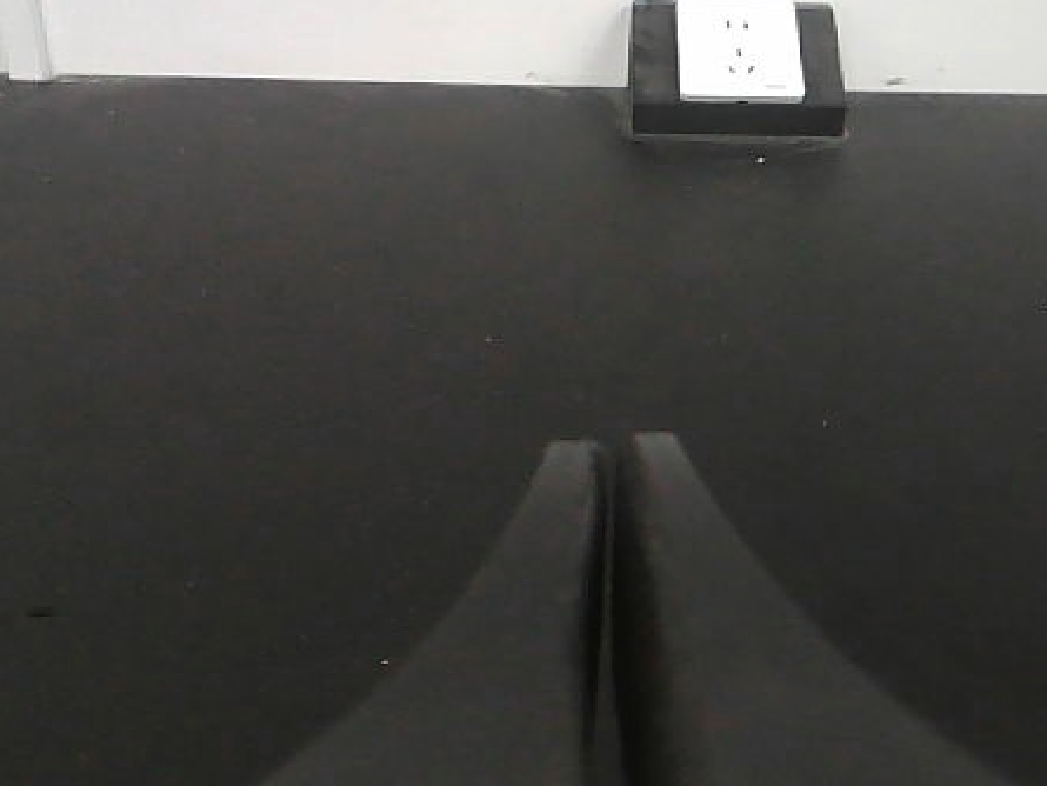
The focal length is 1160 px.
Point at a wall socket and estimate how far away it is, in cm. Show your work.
Pixel: (737, 43)
Endpoints: (678, 50), (798, 50)
Apparent size = 798 - 678 = 120 px
Real size ≈ 8.3 cm
Distance = focal length · real size / apparent size = 1160 · 8.3 / 120 = 80.2 cm
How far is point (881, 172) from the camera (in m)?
0.748
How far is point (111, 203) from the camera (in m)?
0.676
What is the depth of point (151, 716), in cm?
36.5
